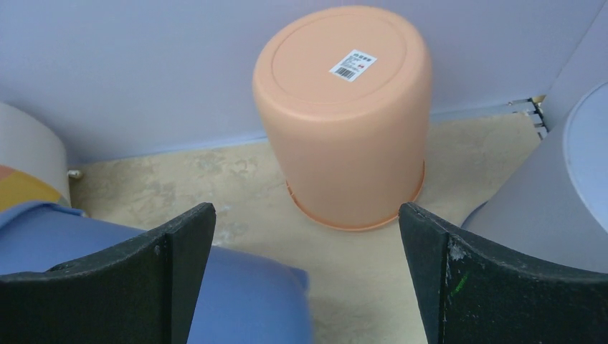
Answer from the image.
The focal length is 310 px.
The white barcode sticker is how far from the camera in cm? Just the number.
32.8
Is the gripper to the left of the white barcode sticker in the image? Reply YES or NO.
YES
